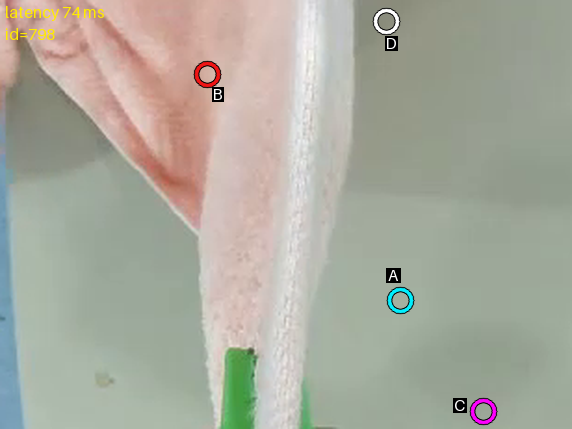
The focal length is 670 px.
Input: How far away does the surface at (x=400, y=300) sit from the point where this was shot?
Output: Seen from the camera, the surface at (x=400, y=300) lies at a depth of 54.9 centimeters.
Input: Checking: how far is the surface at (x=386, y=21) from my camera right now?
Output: The z-distance from the camera to the surface at (x=386, y=21) is 50.9 centimeters.
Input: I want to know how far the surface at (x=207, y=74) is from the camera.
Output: The camera is separated from the surface at (x=207, y=74) by 51.7 centimeters.
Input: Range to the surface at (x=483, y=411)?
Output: Measured from the camera, the surface at (x=483, y=411) is 55.1 centimeters away.
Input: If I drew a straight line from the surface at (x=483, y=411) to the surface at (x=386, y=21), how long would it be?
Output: The 3D distance between the surface at (x=483, y=411) and the surface at (x=386, y=21) comes to 33.6 centimeters.
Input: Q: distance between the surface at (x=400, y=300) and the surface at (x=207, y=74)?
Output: Between the surface at (x=400, y=300) and the surface at (x=207, y=74), the distance is 24.0 centimeters.
